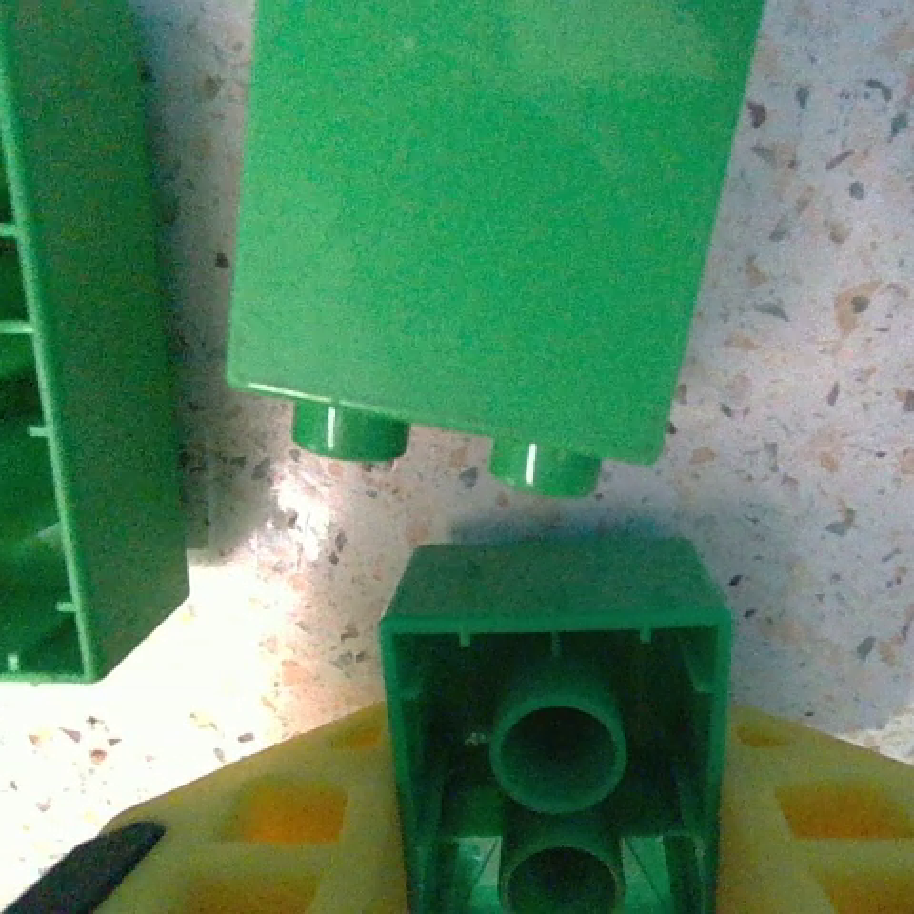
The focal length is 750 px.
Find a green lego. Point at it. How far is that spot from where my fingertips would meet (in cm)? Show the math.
Where the fingertips would meet: pixel (562, 741), depth ~ 9.3 cm
Green lego: pixel (558, 671), depth ~ 7.3 cm
Forward = object depth - fingertip depth = 7.3 - 9.3 = -2.0 cm
Right of the fingertips ~ -0.1 cm
Down from the fingertips ~ -1.5 cm
Straight-line distance = sqrt(forward**2 + right**2 + down**2) = sqrt((-2.0)**2 + (-0.1)**2 + (-1.5)**2) = 2.5 cm
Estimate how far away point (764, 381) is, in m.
0.084
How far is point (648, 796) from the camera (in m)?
0.078
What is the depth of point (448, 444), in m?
0.086
